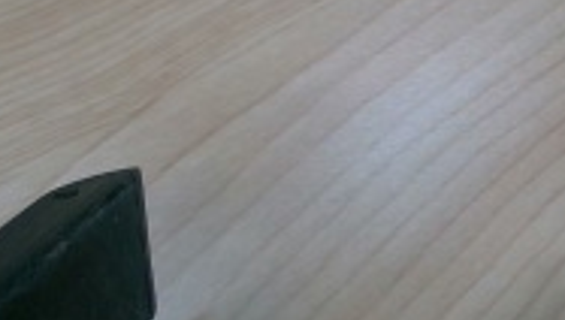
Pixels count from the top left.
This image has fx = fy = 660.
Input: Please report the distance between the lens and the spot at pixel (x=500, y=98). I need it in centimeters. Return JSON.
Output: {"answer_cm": 13.8}
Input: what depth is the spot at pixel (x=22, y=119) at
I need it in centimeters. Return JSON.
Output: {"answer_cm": 13.7}
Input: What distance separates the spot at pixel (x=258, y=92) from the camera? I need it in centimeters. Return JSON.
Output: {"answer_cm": 14.0}
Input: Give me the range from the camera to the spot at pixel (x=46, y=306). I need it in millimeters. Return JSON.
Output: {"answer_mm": 73}
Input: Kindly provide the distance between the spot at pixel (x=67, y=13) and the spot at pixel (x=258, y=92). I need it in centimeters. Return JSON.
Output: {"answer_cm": 4.6}
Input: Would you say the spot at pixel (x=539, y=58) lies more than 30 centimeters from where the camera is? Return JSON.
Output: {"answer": false}
